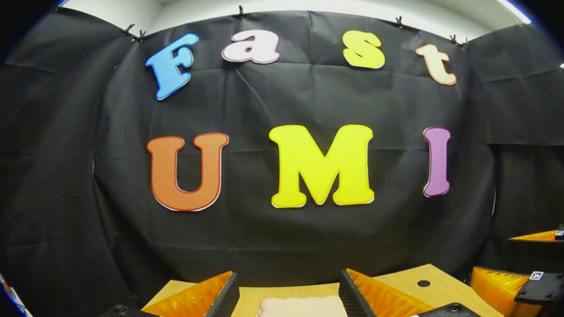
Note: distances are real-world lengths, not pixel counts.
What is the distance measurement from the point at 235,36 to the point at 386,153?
75.7cm

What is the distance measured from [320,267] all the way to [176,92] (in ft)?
2.818

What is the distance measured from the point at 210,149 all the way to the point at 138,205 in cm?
34.5

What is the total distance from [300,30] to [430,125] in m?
0.649

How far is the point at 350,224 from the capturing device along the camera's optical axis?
603mm

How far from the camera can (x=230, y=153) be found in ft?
2.074

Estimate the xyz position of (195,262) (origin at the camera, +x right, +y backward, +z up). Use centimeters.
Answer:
(-30.0, -59.0, -38.6)

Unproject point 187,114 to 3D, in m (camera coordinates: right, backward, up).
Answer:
(-0.316, -0.652, 0.176)

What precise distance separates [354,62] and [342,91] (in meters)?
0.166

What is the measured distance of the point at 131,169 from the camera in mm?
608

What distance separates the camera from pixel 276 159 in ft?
2.057

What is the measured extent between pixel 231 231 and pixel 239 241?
45mm

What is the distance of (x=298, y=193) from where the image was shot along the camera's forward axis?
0.611 m

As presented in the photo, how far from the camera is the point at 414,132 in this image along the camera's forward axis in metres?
0.636

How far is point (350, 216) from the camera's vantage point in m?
0.605

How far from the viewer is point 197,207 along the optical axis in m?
0.604

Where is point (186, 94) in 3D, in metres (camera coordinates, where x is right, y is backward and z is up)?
(-0.335, -0.662, 0.264)

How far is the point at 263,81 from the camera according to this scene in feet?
2.177
